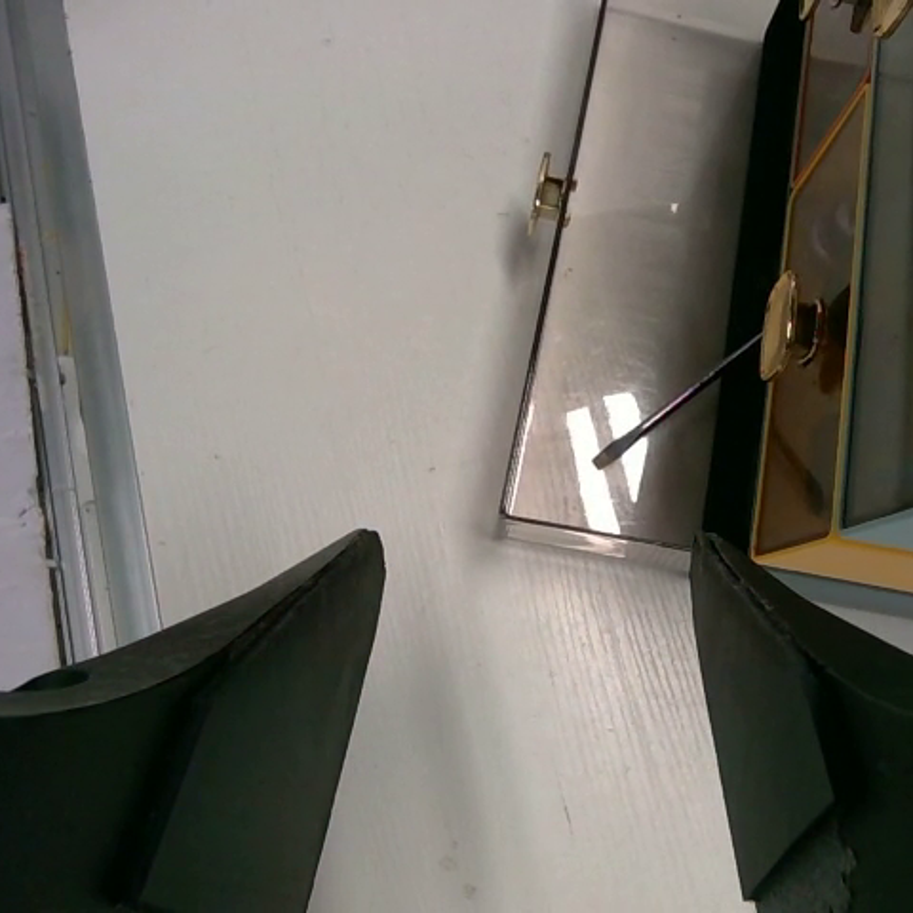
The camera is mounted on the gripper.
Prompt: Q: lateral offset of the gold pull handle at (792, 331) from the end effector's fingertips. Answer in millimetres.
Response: right by 83

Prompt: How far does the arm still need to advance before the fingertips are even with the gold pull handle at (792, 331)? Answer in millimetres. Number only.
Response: 117

